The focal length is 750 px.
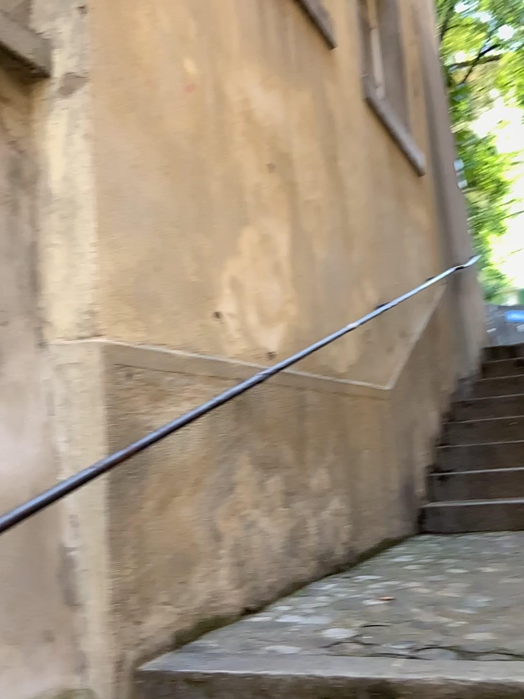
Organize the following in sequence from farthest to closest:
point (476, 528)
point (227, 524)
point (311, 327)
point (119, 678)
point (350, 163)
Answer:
point (350, 163) → point (476, 528) → point (311, 327) → point (227, 524) → point (119, 678)

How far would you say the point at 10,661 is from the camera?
149 cm

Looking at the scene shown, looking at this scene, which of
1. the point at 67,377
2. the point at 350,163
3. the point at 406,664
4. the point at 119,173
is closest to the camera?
the point at 406,664

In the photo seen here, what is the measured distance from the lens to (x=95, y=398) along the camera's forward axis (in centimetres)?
178

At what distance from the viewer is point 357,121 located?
4.21 meters

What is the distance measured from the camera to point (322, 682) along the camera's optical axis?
1.53 meters

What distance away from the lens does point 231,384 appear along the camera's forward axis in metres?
2.30

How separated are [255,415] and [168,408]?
52 cm

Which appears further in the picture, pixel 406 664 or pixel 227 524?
pixel 227 524

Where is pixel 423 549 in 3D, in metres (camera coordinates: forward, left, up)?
(3.06, -0.67, -0.82)

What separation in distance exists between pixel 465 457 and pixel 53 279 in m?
3.23

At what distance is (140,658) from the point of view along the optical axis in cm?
172

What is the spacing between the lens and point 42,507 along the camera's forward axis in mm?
1400

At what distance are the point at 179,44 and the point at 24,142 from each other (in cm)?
74

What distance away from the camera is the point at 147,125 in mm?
2158

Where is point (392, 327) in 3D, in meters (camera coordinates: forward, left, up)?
(4.11, -0.72, 0.12)

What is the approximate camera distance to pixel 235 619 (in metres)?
2.10

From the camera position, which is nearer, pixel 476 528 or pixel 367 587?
pixel 367 587

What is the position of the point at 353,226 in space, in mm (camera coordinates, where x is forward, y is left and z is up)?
(3856, -475, 633)

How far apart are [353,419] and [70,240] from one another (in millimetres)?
1810

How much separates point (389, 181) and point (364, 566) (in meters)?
2.69

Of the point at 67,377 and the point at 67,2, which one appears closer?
the point at 67,377

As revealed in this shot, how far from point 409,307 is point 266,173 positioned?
74.2 inches
